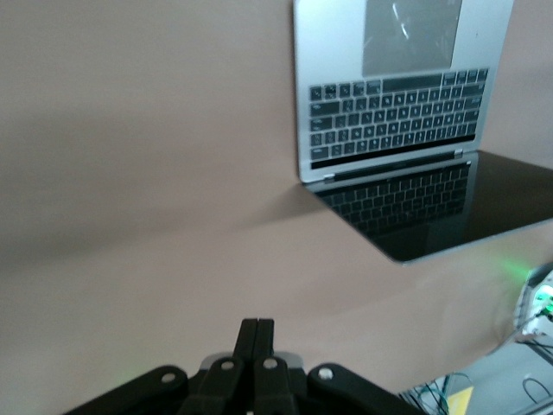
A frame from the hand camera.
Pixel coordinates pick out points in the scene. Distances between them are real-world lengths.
A straight line from the spot at pixel (x=41, y=29) to the spot at pixel (x=280, y=263) would be 37.3cm long.
From the look of it, the spot at pixel (x=386, y=239) is 30.4cm from the camera.
The spot at pixel (x=386, y=239) and the spot at pixel (x=348, y=312) are 32.6cm apart.
The straight-line distance between the spot at pixel (x=162, y=286) and the spot at pixel (x=163, y=77) is 26.0cm.
The camera is separated from the spot at pixel (x=163, y=77) by 33.8cm.
Of the spot at pixel (x=210, y=309) and the spot at pixel (x=41, y=29), the one with the larger depth is the spot at pixel (x=210, y=309).
Weighing the spot at pixel (x=348, y=312) against the spot at pixel (x=280, y=263) for camera distance, the nearer is the spot at pixel (x=280, y=263).
Seen from the camera, the spot at pixel (x=162, y=286) lies at a depth of 44.1cm.
